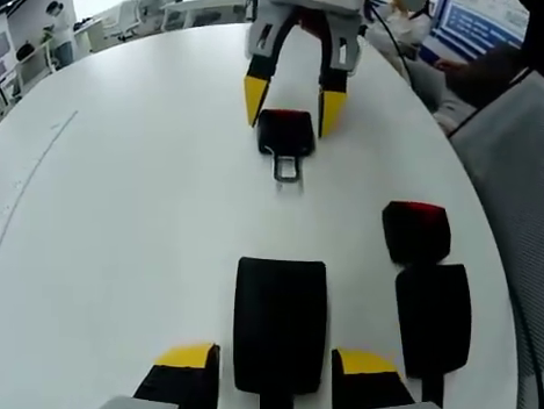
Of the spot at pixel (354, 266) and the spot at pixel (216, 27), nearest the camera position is the spot at pixel (354, 266).
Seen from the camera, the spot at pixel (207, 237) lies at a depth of 17 cm.
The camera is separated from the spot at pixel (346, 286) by 16 cm.
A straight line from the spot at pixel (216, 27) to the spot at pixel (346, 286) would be 64 cm long.
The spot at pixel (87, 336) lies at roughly 12 cm from the camera.
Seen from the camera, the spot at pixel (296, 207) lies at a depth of 19 cm.
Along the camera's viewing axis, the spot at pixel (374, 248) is 17 cm out.
